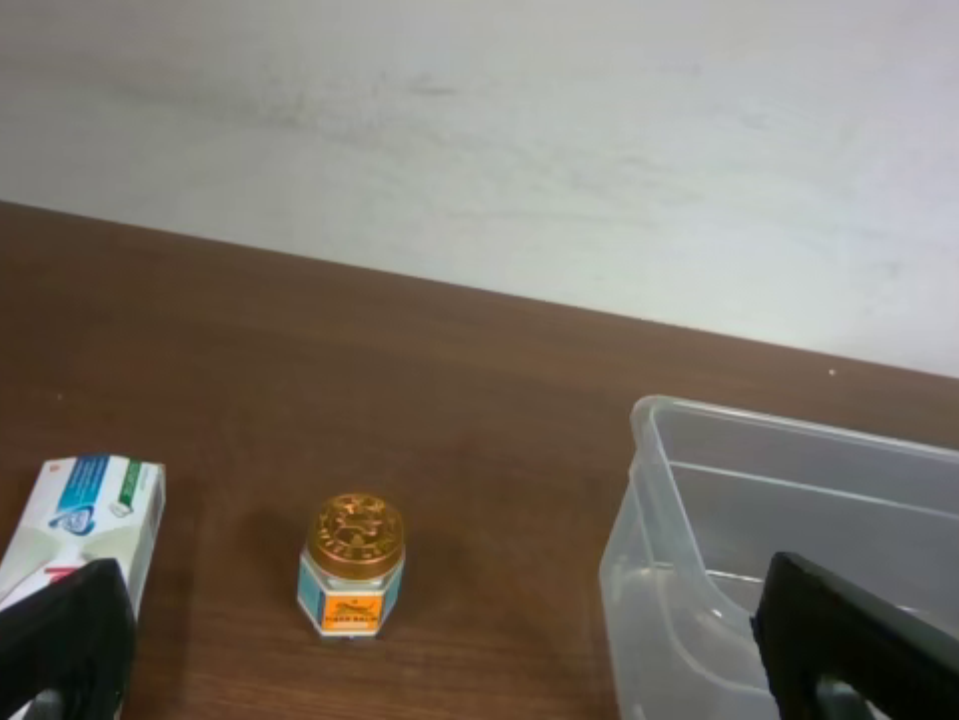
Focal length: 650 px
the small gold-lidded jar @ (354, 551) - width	41 mm
